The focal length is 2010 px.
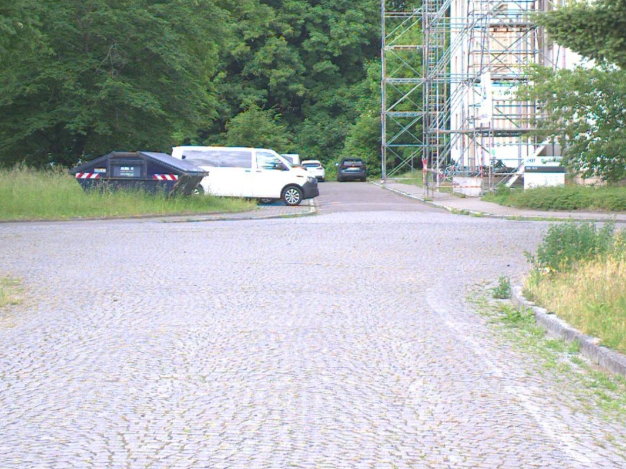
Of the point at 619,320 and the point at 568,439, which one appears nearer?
the point at 568,439

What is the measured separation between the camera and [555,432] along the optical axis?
1187 centimetres

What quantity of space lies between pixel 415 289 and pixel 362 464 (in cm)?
1449

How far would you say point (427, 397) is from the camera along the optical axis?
13500 mm

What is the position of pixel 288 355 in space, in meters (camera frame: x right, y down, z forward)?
(-0.19, 0.96, 16.09)

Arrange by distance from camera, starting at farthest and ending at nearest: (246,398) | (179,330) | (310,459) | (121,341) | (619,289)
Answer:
(619,289) → (179,330) → (121,341) → (246,398) → (310,459)

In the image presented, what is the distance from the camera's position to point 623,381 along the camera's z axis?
15191 millimetres

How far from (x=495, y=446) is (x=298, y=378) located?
11.4ft

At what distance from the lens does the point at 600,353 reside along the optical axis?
54.7 ft

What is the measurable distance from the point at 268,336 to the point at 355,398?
4.57 metres

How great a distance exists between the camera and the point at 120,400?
12.9 meters

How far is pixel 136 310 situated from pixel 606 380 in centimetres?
762

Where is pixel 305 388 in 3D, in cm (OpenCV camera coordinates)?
(-5, 106, 1392)

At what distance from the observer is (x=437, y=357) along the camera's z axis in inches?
640

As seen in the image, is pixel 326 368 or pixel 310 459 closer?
pixel 310 459

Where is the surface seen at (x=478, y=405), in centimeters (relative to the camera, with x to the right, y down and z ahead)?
(108, 111, 1315)

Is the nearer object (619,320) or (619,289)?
(619,320)

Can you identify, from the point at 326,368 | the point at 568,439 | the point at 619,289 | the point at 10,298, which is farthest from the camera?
the point at 10,298

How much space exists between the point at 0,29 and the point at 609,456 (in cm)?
5978

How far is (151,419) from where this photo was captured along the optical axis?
1196cm

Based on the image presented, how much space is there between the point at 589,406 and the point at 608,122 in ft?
145

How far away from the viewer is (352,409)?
12761mm

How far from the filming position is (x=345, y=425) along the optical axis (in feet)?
38.9
